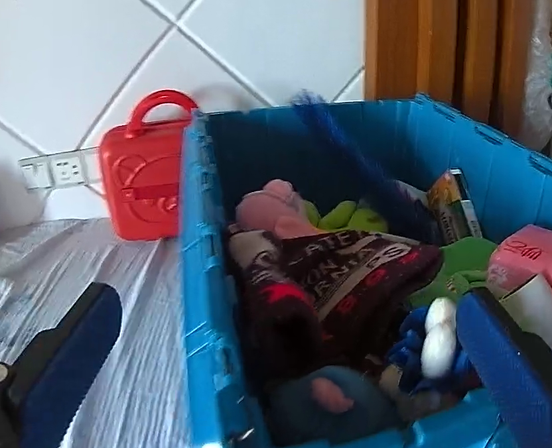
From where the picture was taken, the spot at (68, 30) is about 690 millimeters away.
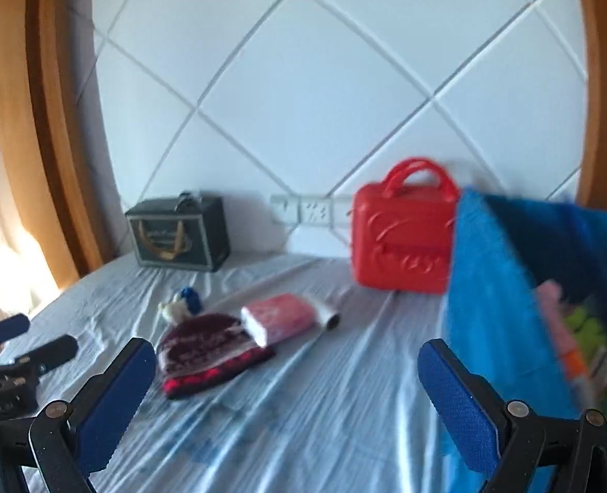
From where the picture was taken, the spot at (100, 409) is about 65 millimeters away.
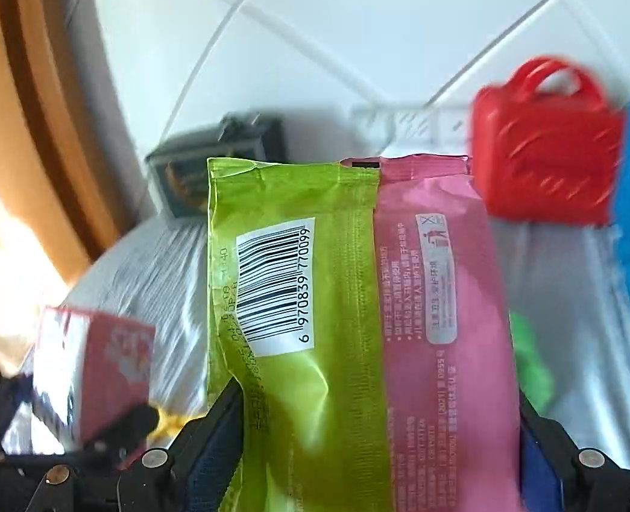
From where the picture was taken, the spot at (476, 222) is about 110 millimeters away.
